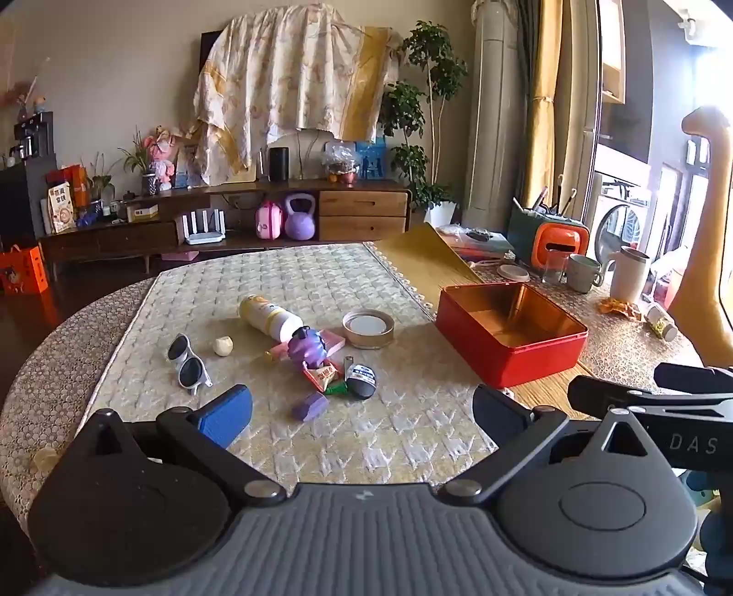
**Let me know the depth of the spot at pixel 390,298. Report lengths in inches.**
Approx. 24.7 in.

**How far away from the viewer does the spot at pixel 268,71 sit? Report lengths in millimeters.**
Approx. 1586 mm.

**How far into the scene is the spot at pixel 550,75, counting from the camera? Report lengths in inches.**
Approx. 52.5 in.

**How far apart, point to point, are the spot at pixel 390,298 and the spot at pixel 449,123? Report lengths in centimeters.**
Approx. 169.8 cm.

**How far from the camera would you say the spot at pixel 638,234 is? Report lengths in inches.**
Approx. 72.5 in.

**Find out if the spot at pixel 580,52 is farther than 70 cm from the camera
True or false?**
True.

